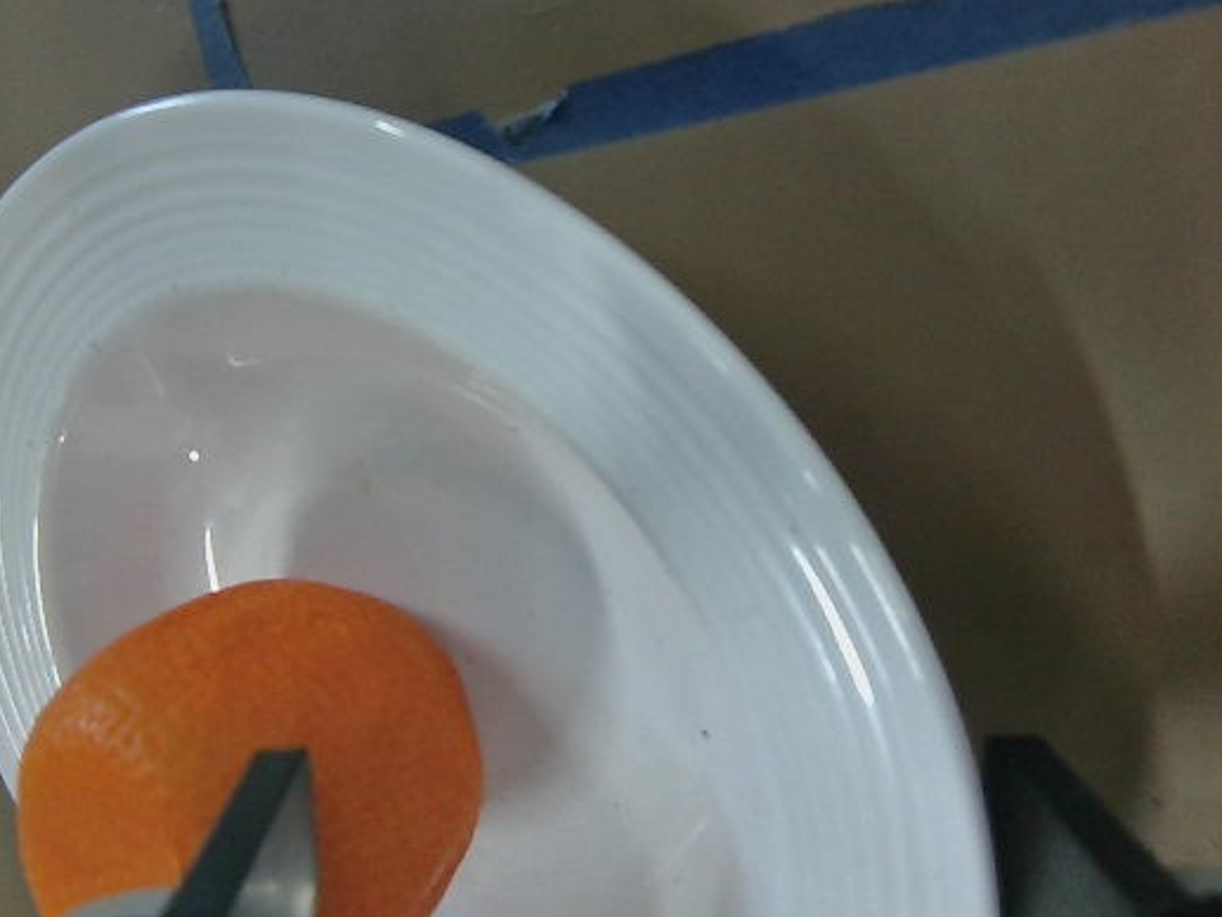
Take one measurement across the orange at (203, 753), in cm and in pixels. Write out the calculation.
Real size ~ 7.4 cm
Edges: (28, 744), (481, 768)
Size in pixels = sqrt((481 - 28)**2 + (768 - 744)**2) = 454 px
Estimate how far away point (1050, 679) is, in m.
0.154
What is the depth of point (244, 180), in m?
0.166
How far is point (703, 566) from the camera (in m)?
0.140
